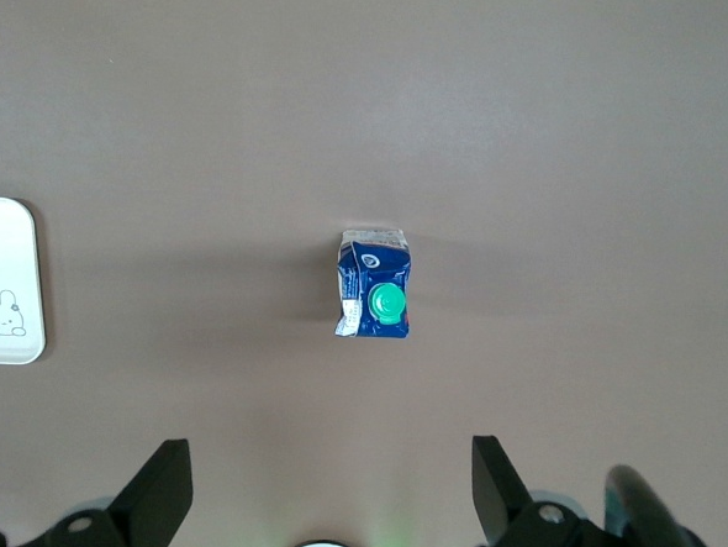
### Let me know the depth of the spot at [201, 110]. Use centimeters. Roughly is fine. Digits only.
58

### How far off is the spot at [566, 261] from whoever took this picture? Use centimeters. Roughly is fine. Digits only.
61

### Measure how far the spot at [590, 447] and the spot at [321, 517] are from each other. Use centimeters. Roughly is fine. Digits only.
40

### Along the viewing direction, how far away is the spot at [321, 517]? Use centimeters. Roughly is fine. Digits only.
69

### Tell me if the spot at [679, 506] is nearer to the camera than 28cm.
No

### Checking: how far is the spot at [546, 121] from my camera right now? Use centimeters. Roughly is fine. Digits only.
58

